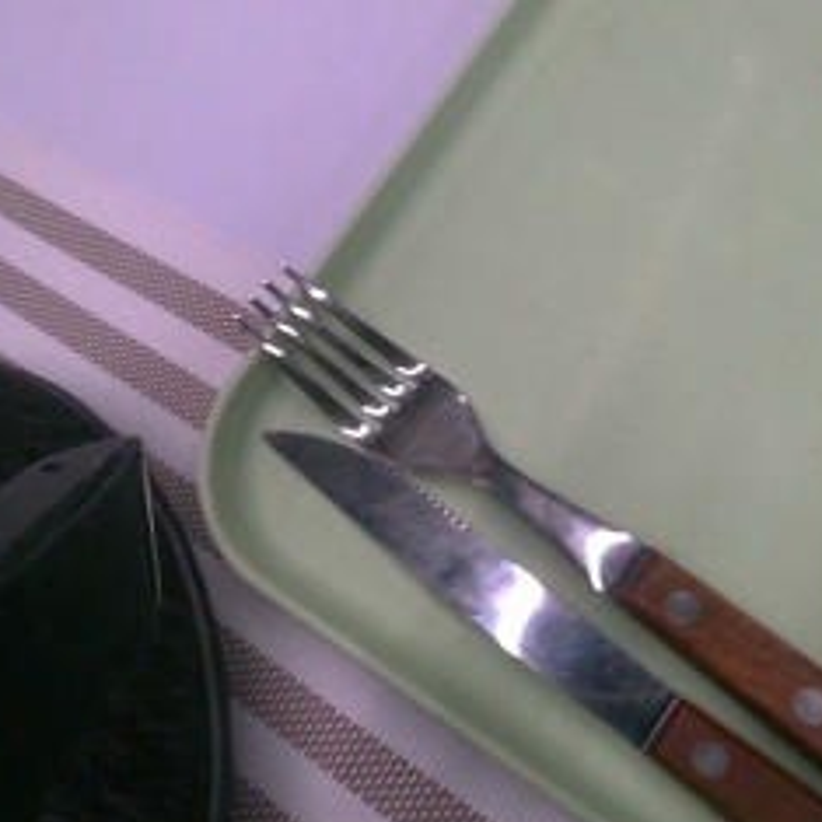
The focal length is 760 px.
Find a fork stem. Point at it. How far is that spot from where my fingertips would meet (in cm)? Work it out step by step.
Where the fingertips would meet: pixel (496, 470), depth ≈ 11.4 cm
Fork stem: pixel (592, 543), depth ≈ 15.8 cm
Forward = object depth − fingertip depth = 15.8 − 11.4 = 4.4 cm
Right of the fingertips ≈ 2.4 cm
Down from the fingertips ≈ 1.8 cm
Straight-line distance = √(forward² + right² + down²) = √(4.4² + 2.4² + 1.8²) = 5.3 cm
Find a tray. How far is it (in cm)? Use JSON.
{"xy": [757, 232], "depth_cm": 17.9}
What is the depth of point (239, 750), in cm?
16.3
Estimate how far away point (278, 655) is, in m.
0.17
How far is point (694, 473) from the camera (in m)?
0.16
